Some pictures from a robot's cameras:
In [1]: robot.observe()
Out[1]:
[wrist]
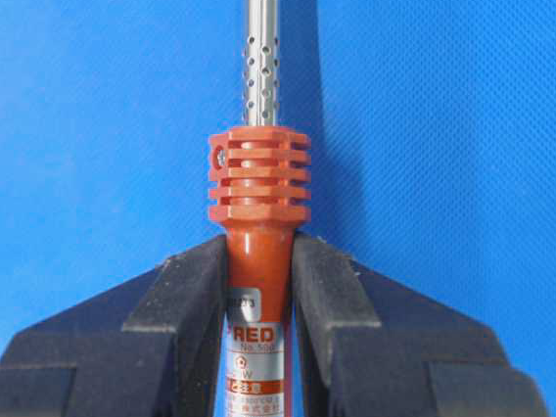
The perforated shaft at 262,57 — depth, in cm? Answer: 15.1 cm.
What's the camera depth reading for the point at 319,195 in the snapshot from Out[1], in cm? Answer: 15.2 cm.
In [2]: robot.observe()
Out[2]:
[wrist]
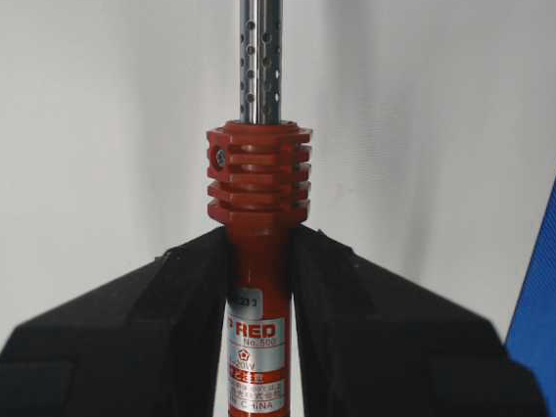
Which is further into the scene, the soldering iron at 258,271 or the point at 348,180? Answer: The point at 348,180.
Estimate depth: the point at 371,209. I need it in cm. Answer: 24.0 cm.
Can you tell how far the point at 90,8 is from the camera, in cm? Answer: 19.2 cm.
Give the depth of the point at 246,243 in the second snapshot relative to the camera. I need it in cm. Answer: 14.8 cm.
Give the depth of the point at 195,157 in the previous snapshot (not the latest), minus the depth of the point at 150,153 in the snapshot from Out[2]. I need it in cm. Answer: -6.0 cm.
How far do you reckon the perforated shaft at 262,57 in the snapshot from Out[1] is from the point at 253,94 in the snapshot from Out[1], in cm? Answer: 0.9 cm.
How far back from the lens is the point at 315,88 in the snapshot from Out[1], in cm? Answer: 15.0 cm.
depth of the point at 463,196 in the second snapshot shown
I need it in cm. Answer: 24.1 cm.
